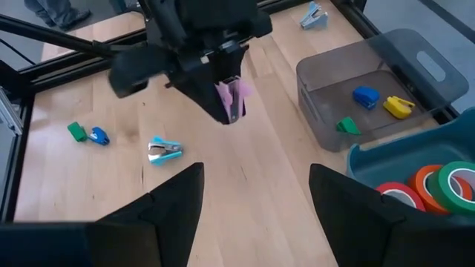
Which way, right or left in the image, would the teal staple remover at (171, 147) be shoved if the red tape roll at (395, 189) were pushed straight into it? Format: JSON Answer: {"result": "left"}
A person faces the camera. To push the teal staple remover at (171, 147) toward the blue staple remover at (365, 93), which way should they slide it, their right or left? Format: JSON Answer: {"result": "left"}
After flipping this image so top swaps with bottom, is the blue staple remover at (365, 93) on the left or right? Format: JSON Answer: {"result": "right"}
Would the teal staple remover at (171, 147) have a bigger row number than the red tape roll at (395, 189) in an image array where row 0 is the top? Format: JSON Answer: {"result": "no"}
